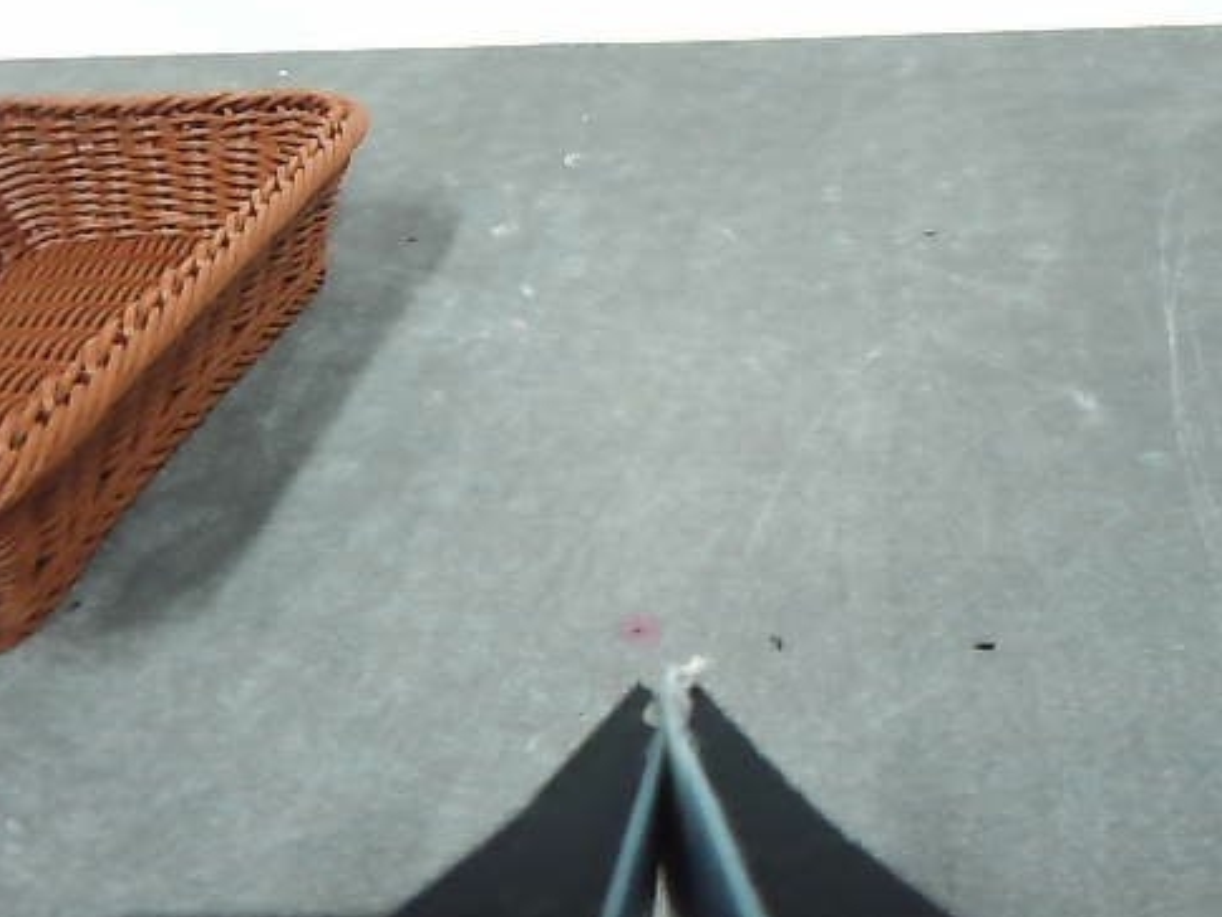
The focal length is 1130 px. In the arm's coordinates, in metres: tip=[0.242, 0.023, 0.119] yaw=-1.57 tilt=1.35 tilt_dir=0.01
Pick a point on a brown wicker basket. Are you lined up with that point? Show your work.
Brown wicker basket: pixel (81, 263)
Going straight down, the gripper lands: below the picture
Error right in the picture: about -0.252 m
Error up in the picture: about 0.349 m
Picture right, in the arm's axes = (cos(yaw), sin(yaw)) = (cos(-1.57), sin(-1.57)) = (0.001, -1.000)
Picture up, in the arm's axes = (-sin(yaw), cos(yaw)) = (1.000, 0.001)
Move = error right * picture right + error up * picture up = -0.252 * (0.001, -1.000) + 0.349 * (1.000, 0.001) = (0.349, 0.252) m
New position = tip + move = (0.242, 0.023) + (0.349, 0.252) = (0.591, 0.275) m
Length of the move = sqrt(0.349^2 + 0.252^2) = 0.430 m
Lined up (within 0.02 m)? 0.430 >= 0.02, so no
